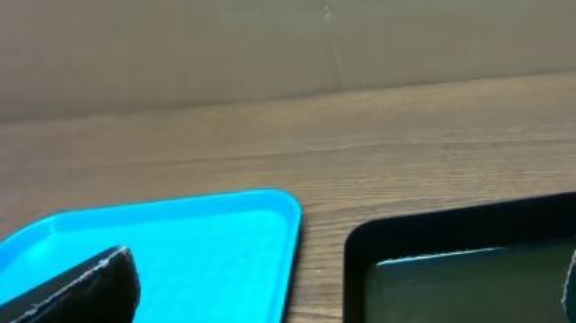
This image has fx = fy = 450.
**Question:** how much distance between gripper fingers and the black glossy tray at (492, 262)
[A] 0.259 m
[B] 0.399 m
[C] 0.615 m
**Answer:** [A]

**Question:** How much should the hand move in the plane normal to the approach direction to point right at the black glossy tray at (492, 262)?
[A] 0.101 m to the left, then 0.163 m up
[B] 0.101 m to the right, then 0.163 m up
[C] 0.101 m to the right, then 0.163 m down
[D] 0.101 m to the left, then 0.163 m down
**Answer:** [C]

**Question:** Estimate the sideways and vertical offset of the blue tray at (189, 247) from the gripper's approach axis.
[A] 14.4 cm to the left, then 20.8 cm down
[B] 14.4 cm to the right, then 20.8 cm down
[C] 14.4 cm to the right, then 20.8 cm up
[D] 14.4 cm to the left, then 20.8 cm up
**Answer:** [A]

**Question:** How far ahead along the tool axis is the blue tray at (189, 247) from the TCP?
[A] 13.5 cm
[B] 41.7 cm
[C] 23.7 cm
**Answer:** [C]

